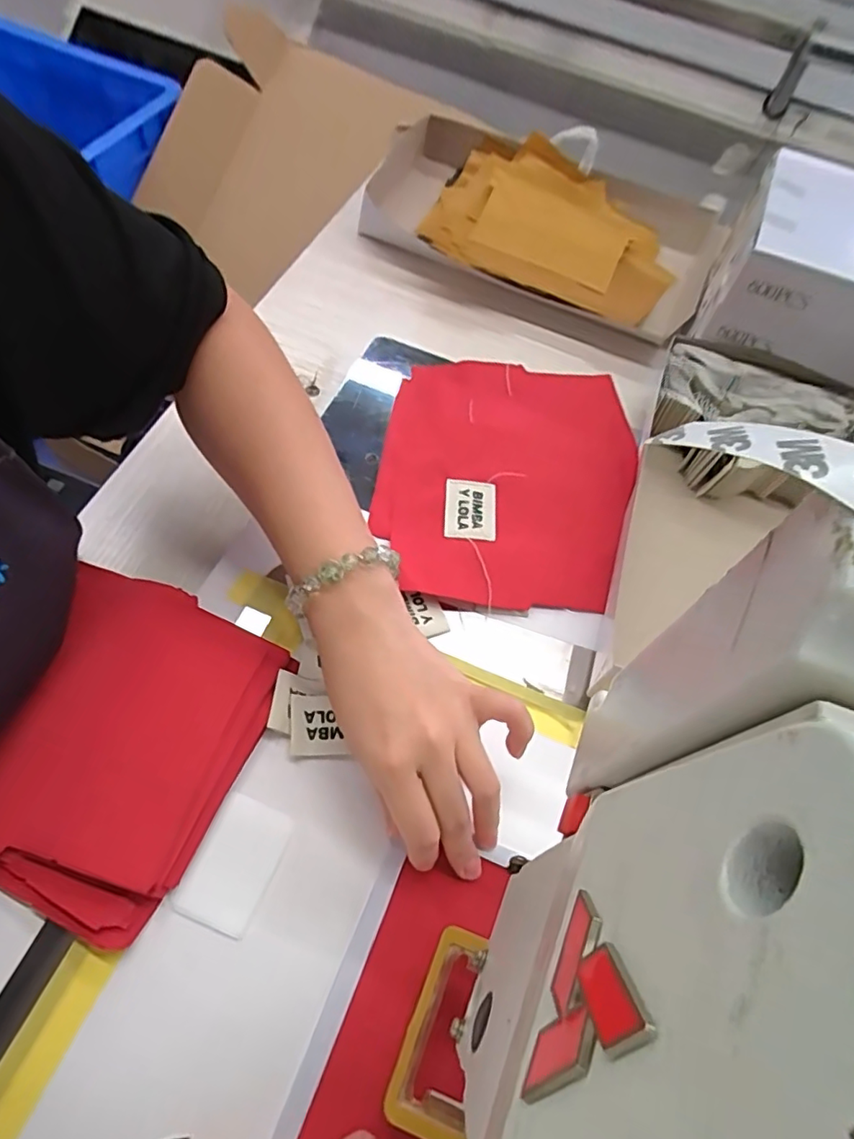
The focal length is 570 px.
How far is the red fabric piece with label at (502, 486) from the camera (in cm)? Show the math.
Endpoints: (375, 483), (635, 483)
True span ≈ 18.7 cm
Span in pixels = 635 − 375 = 260 px
Depth = focal length × true span ÷ span in pixels = 570 × 18.7 ÷ 260 = 41.0 cm
